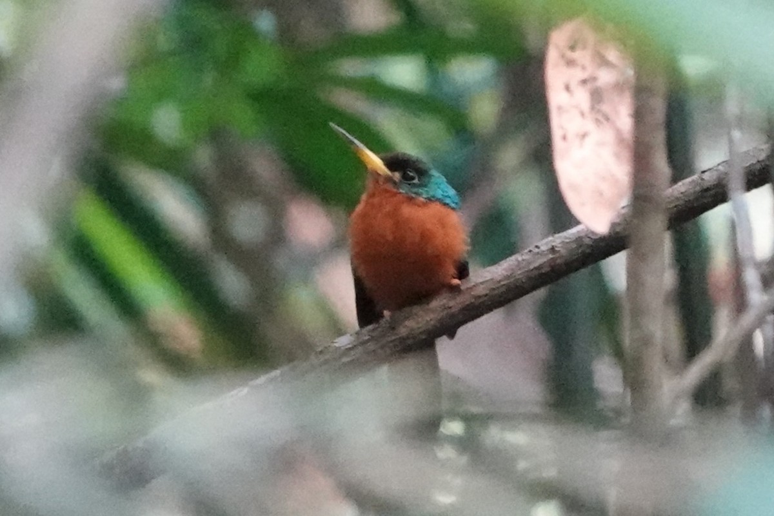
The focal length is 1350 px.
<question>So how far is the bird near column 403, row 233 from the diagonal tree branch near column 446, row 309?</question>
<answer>3.3 inches.</answer>
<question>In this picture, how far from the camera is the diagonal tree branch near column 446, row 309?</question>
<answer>24.2 inches.</answer>
